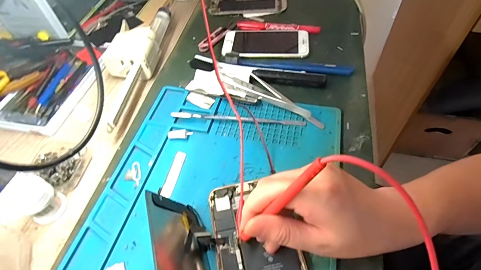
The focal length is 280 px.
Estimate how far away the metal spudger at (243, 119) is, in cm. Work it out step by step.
Opposite edges: (170, 114), (307, 123)
Physical size parallel to the image plane ≈ 17.4 cm
Size in the image = √((307 − 170)² + (123 − 114)²) = 137 px
Distance = focal length × physical size / size in the image = 280 × 17.4 / 137 = 35.6 cm
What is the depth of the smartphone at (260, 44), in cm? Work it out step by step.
Opposite edges: (222, 44), (309, 44)
Physical size parallel to the image plane ≈ 14.0 cm
Size in the image = 309 − 222 = 87 px
Distance = focal length × physical size / size in the image = 280 × 14.0 / 87 = 45.1 cm
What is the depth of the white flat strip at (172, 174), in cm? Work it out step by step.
Opposite edges: (182, 152), (164, 196)
Physical size parallel to the image plane ≈ 5.5 cm
Size in the image = √((182 − 164)² + (196 − 152)²) = 48 px
Distance = focal length × physical size / size in the image = 280 × 5.5 / 48 = 32.1 cm
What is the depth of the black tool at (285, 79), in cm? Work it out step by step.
Opposite edges: (253, 73), (326, 81)
Physical size parallel to the image plane ≈ 10.4 cm
Size in the image = √((326 − 253)² + (81 − 73)²) = 73 px
Distance = focal length × physical size / size in the image = 280 × 10.4 / 73 = 39.9 cm
